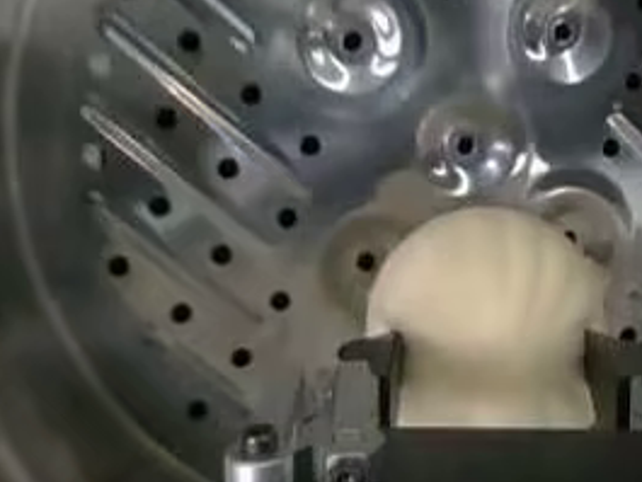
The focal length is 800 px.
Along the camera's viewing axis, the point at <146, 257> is 261 mm out.
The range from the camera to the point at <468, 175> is 262 mm.
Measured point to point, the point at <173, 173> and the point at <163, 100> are 23 mm apart.
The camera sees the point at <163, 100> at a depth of 252 mm.
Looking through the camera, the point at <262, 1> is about 247 mm away.
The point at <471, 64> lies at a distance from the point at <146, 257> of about 120 mm.
